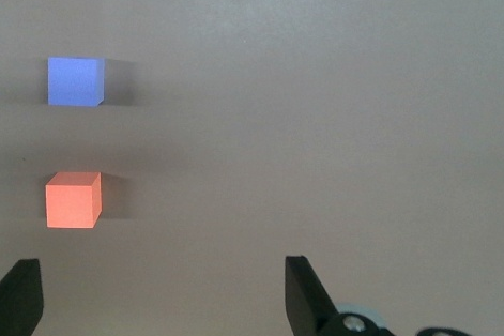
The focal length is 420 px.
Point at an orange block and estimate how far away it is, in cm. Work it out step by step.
Pixel: (73, 193)
Opposite edges: (73, 172), (73, 227)
Span in pixels = 227 - 172 = 55 px
True span: about 7.5 cm
Depth = focal length * true span / span in pixels = 420 * 7.5 / 55 = 57.3 cm
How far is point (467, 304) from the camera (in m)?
0.648
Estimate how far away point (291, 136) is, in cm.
59.6
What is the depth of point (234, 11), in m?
0.563
